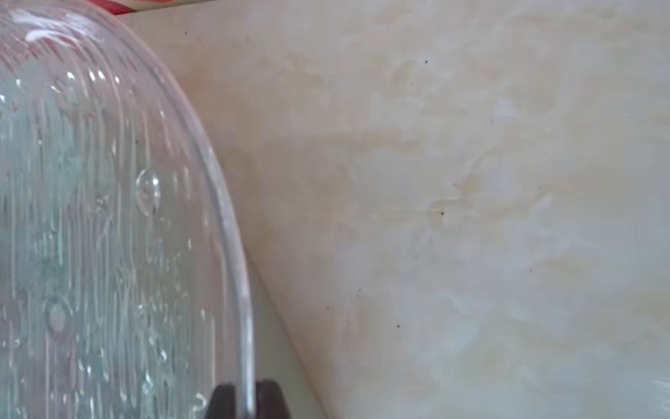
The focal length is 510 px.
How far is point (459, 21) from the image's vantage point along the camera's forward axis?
15.77 inches

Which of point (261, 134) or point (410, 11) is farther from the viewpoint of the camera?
point (261, 134)

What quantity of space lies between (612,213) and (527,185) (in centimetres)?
4.8

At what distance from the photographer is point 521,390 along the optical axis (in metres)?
0.36

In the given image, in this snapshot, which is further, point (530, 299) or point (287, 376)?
point (287, 376)

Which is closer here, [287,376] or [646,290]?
[646,290]

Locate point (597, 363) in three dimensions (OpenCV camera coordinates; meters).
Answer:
(0.146, 0.078, 0.346)

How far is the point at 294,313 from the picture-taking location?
0.43 meters

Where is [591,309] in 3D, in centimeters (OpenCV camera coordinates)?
(14.7, 5.1, 35.0)

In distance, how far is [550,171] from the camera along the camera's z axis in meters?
0.37

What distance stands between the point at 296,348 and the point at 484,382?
5.30 inches

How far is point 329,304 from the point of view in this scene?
41.5 cm

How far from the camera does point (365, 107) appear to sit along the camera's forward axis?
42.3 centimetres

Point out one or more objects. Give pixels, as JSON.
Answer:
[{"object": "clear glass oval plate", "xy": [44, 301]}]

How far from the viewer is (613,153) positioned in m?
0.35

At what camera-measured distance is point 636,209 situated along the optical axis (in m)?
0.35

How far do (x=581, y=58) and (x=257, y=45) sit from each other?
0.878 feet

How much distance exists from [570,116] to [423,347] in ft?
0.57
